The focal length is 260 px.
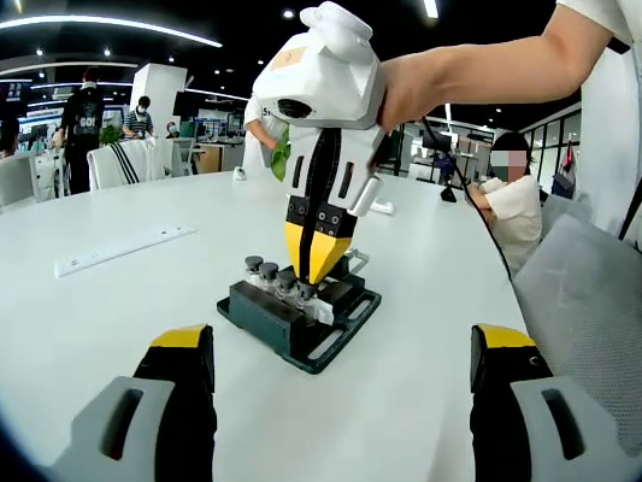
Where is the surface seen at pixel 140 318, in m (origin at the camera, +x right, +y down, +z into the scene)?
(-0.197, 0.088, 0.216)

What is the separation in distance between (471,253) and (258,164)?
1.369m

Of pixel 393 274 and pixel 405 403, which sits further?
pixel 393 274

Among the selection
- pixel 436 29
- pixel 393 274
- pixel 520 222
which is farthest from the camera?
pixel 436 29

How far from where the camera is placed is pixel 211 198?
70.7 cm

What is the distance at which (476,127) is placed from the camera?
464.2 centimetres

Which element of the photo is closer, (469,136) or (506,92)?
(506,92)

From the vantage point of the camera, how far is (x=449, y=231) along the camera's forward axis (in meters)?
0.633

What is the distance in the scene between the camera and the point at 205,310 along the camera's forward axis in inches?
10.12

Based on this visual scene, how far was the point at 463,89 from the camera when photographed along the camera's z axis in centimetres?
15.6

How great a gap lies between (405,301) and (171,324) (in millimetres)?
283

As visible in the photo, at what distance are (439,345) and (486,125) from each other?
650.6 centimetres

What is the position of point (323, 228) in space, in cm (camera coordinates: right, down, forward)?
(0.2, -1.0, 19.1)

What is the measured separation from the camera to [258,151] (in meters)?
1.501

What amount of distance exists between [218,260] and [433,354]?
1.042 feet

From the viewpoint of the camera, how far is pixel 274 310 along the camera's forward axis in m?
0.210

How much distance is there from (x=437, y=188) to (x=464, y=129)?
15.906 feet

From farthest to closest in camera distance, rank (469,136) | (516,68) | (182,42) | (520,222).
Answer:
(469,136) > (182,42) > (520,222) > (516,68)

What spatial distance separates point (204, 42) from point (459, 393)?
5.030 meters

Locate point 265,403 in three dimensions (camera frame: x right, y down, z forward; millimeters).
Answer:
(-44, 126, 164)

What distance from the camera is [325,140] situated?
0.191 metres

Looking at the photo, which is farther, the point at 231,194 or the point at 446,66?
the point at 231,194

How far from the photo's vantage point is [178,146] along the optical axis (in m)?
1.014
